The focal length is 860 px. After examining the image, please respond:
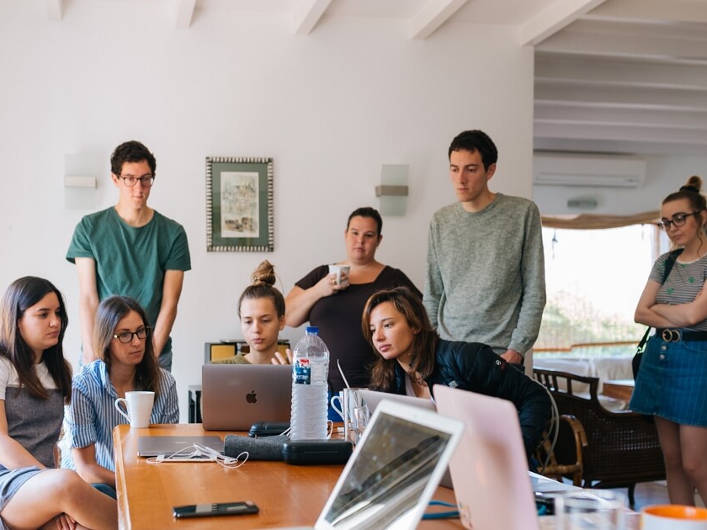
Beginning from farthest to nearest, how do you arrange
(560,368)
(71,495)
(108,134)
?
1. (560,368)
2. (108,134)
3. (71,495)

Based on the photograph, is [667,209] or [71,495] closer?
[71,495]

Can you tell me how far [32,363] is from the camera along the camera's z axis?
2599 mm

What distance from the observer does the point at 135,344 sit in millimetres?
2741

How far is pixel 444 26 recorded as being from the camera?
193 inches

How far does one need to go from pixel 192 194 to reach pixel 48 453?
7.06 ft

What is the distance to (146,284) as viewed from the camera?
3.68 metres

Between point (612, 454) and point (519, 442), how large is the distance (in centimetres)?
366

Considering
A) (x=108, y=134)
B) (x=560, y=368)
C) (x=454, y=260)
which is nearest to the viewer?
(x=454, y=260)

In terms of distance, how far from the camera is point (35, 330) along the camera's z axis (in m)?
2.58

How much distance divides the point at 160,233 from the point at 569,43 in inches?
110

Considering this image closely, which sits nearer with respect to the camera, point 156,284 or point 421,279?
point 156,284

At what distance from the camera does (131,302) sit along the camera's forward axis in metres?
2.80

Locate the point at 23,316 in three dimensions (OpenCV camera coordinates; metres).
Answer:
(-1.00, 0.16, 2.58)

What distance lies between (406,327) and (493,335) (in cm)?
101

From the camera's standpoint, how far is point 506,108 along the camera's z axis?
4993 millimetres

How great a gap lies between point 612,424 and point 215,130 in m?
2.59

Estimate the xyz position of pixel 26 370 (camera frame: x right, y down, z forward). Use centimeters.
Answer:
(-99, 32, 256)

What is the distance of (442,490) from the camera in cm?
168

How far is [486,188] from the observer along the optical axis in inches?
140

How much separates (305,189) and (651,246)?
5.52 meters

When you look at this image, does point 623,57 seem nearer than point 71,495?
No

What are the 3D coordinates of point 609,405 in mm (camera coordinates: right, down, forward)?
(1716, 946, 5886)
